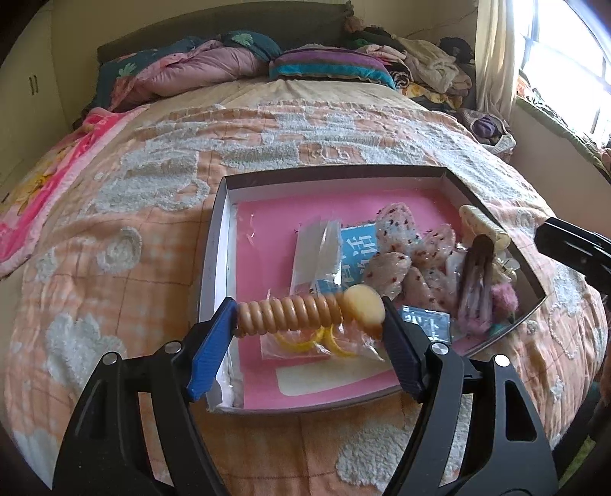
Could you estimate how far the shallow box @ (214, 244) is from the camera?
Somewhere near 186 millimetres.
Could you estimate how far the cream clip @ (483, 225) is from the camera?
Somewhere near 196 millimetres.
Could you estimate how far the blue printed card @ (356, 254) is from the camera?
Somewhere near 213 millimetres.
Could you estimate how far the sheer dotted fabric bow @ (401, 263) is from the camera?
Somewhere near 174 millimetres.
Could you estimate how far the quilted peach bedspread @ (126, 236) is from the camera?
Somewhere near 217 millimetres.
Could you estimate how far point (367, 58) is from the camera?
Somewhere near 873 millimetres.
